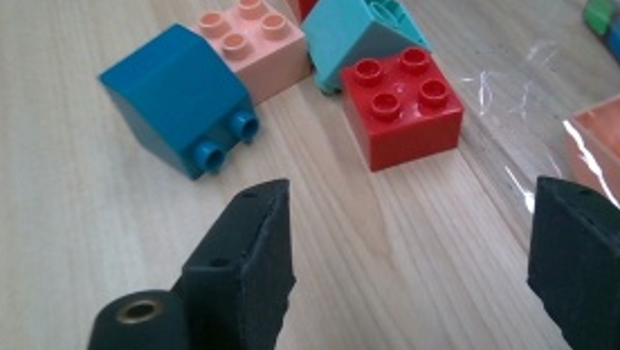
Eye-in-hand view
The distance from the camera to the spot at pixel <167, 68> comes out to 15 cm.
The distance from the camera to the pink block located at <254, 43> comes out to 17 cm.
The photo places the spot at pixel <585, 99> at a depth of 17 cm.
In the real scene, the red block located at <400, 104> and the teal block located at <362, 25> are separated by 3 cm, point to point.
